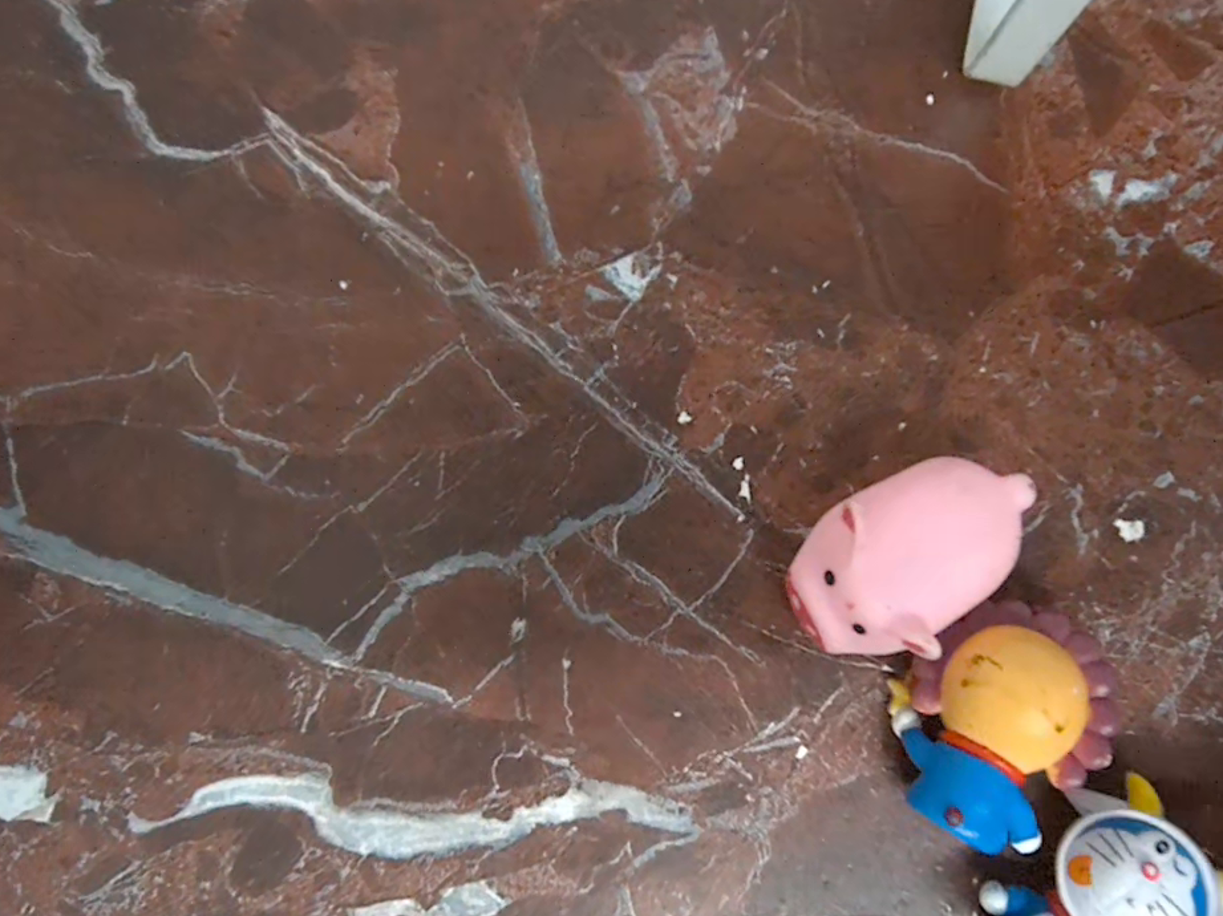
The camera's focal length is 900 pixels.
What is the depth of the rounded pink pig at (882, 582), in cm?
17.2
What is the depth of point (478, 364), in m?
0.205
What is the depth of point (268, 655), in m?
0.204
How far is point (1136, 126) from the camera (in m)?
0.203
